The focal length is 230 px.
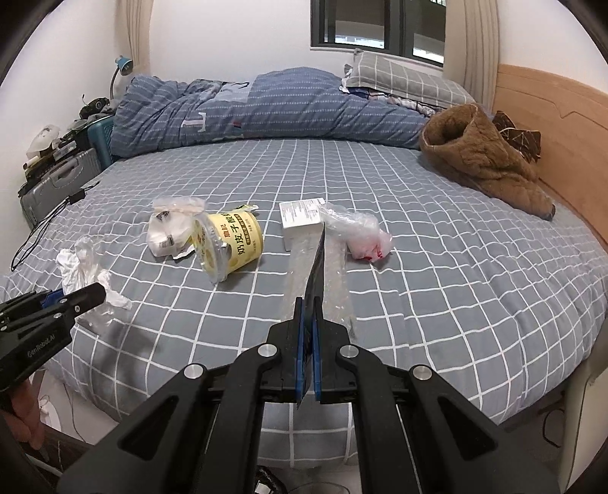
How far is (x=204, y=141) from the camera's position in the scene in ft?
2.820

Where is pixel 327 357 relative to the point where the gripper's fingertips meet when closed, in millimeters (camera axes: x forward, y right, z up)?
(-52, 5, -3)

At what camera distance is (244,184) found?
51.5 centimetres

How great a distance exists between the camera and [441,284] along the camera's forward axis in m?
0.274

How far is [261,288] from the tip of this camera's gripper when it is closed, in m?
0.150

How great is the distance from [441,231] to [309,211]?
234mm

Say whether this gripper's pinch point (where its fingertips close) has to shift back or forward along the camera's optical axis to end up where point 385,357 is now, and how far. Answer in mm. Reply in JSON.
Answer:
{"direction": "forward", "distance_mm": 65}

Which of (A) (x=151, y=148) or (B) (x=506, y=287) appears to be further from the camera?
(A) (x=151, y=148)

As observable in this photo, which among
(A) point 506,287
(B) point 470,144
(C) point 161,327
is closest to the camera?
(C) point 161,327

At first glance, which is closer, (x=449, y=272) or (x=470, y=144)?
(x=449, y=272)

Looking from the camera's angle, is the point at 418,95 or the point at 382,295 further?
the point at 418,95

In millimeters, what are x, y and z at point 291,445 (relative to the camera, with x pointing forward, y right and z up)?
(145, -16, -167)

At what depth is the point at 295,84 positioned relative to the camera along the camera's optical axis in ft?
2.521

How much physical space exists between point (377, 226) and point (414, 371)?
0.762 ft

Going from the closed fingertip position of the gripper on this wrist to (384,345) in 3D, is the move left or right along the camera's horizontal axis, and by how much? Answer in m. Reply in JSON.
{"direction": "right", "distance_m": 0.071}

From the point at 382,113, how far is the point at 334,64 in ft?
1.665

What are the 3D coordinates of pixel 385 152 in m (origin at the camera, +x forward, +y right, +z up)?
(0.762, 0.273, 0.339)

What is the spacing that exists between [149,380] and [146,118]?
3.462 ft

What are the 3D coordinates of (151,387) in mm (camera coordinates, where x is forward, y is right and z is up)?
(159, -154, -137)

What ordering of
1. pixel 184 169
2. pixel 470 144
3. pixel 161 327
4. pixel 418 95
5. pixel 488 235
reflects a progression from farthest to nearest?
pixel 418 95 → pixel 184 169 → pixel 470 144 → pixel 488 235 → pixel 161 327

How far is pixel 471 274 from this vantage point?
28.4 centimetres

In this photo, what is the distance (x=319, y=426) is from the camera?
153mm

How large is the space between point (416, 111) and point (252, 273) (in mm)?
955

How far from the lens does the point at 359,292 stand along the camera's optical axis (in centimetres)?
26.0

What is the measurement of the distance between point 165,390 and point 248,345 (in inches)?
6.11

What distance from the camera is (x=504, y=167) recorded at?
0.474 metres

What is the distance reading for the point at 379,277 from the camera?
0.282 meters
